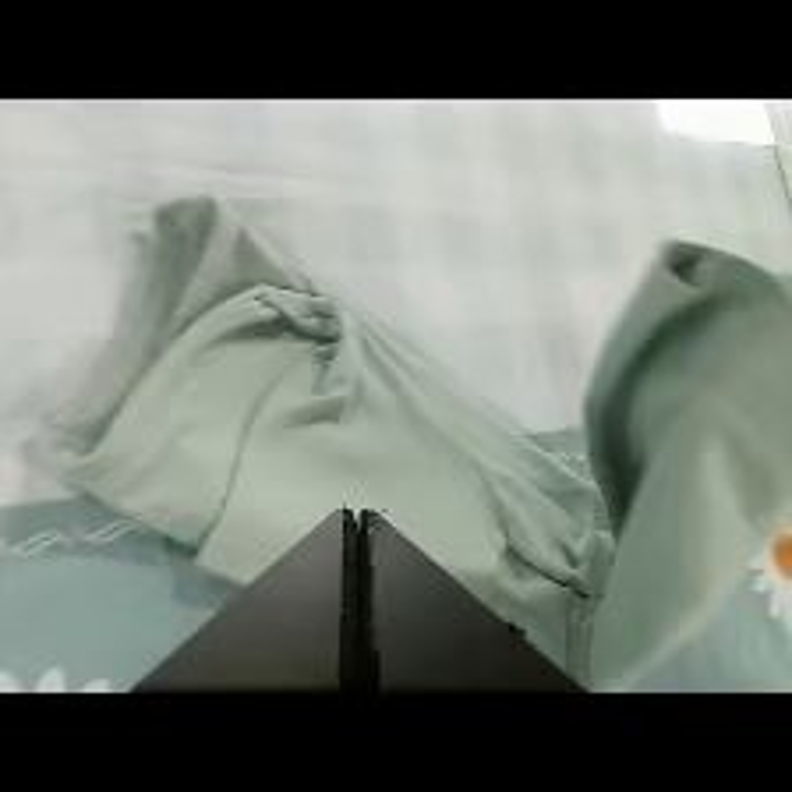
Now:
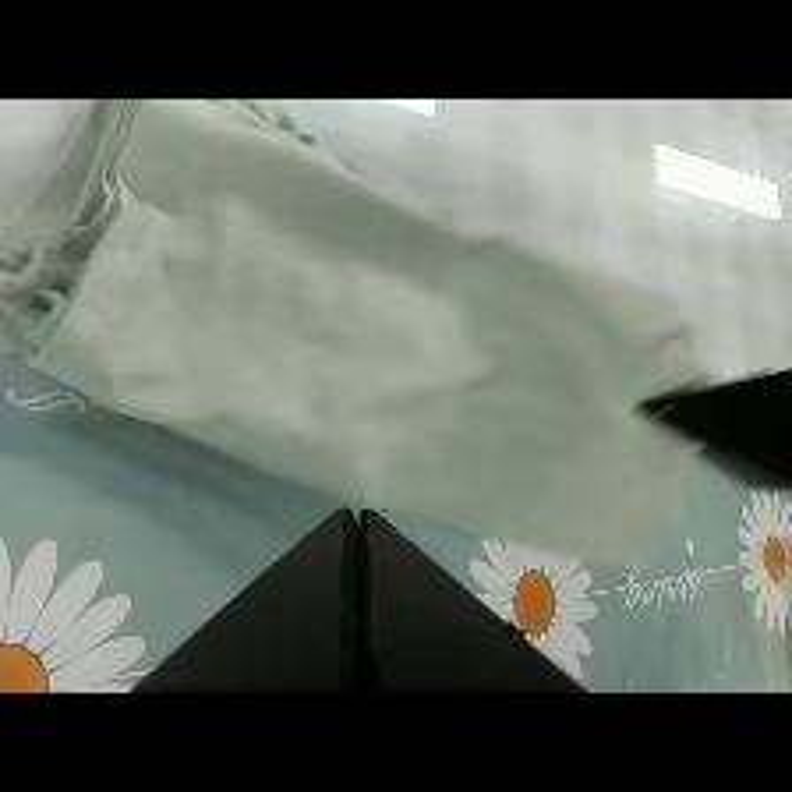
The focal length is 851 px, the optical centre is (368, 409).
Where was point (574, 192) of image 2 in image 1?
[528, 226]
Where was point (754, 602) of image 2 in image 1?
[763, 594]
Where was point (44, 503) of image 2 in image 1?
[35, 644]
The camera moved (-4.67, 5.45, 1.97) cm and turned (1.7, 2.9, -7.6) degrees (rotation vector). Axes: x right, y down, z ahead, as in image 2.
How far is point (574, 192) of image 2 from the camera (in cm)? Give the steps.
Same point in image 1: (528, 226)
Lens distortion: small
Without the rotation = (528, 226) rotated by (-1.7, -2.9, 7.6) degrees = (504, 273)
Parallax in y = 273 - 192 = 81 px
Pixels from centre = 273 - 409 = -136 px
Depth = (focal length * move down - pixels from centre * move ahead) / parallax = (851 * 5.45 - (-136) * 1.97) / 81 = (4637.95 - (-267.92)) / 81 = 4905.87 / 81 = 60.6 cm
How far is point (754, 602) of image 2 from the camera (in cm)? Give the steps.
Same point in image 1: (763, 594)
Lens distortion: small
Without the rotation = (763, 594) rotated by (-1.7, -2.9, 7.6) degrees = (686, 664)
Parallax in x = 686 - 754 = -68 px
Pixels from centre = 686 - 368 = 318 px
Depth = (focal length * move right - pixels from centre * move ahead) / parallax = (851 * (-4.67) - 318 * 1.97) / (-68) = (-3974.17 - 626.46) / (-68) = -4600.63 / (-68) = 67.7 cm
